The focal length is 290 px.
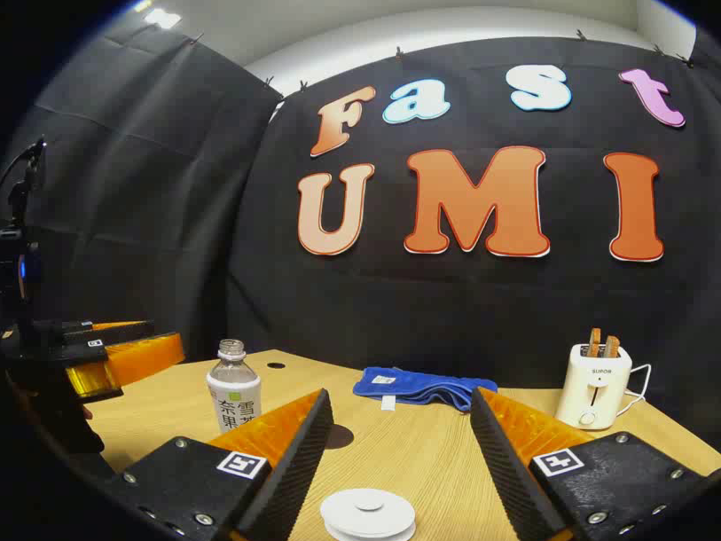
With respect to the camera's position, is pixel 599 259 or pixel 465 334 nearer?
pixel 599 259

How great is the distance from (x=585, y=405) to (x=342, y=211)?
846mm

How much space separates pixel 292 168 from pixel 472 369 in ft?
3.407

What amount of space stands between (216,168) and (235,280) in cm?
55.0

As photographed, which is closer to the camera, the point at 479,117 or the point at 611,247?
the point at 611,247

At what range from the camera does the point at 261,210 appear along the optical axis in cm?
113.3

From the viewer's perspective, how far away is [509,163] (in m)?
0.590

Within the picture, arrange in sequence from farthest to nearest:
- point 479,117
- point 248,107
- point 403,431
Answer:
point 248,107, point 479,117, point 403,431

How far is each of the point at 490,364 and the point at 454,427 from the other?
9.34 inches

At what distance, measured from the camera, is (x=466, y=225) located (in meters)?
0.647

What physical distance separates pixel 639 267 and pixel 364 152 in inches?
34.81

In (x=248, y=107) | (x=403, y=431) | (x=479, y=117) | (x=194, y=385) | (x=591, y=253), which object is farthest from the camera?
(x=248, y=107)

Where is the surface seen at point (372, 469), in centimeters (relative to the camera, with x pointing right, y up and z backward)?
(0.4, -30.7, -29.9)

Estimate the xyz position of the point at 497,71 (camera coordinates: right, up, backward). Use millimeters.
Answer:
(421, 757, -636)

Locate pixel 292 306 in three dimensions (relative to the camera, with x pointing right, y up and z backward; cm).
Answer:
(-23.6, -13.8, -94.9)

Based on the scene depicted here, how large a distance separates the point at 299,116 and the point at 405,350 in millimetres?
1207

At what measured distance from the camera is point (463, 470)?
0.912ft

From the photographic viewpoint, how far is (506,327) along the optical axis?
0.576m

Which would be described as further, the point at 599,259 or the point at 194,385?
the point at 194,385

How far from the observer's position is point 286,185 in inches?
42.19

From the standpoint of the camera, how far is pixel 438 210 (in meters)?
0.696

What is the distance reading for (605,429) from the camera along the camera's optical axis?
0.256 metres

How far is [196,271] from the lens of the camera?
965 mm
